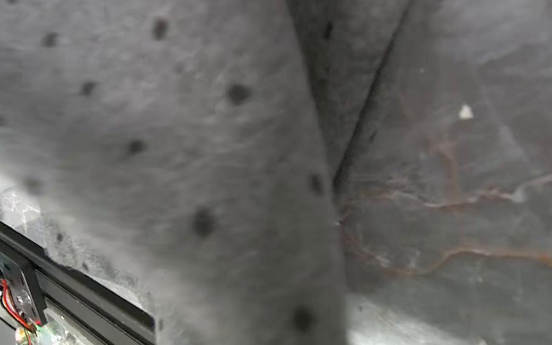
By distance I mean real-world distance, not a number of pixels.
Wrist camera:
The straight-line distance between pixel x=533, y=184 and pixel x=461, y=84 is 0.026 metres.
Along the camera's viewing axis, pixel x=377, y=244 is 0.107 metres out.
Going straight from pixel x=377, y=244 to pixel x=461, y=99 covers 0.045 metres.
Depth comparison of pixel x=533, y=184 and pixel x=350, y=162: the farther is pixel x=350, y=162.
Seen from the camera, pixel x=461, y=99 lies at a depth of 0.083 metres.
The scene depth at pixel x=461, y=84 is 0.083 metres.
Along the camera's viewing axis, pixel x=412, y=98 is 0.090 metres out.
From where the picture was taken, pixel x=320, y=8 is about 0.095 metres away.
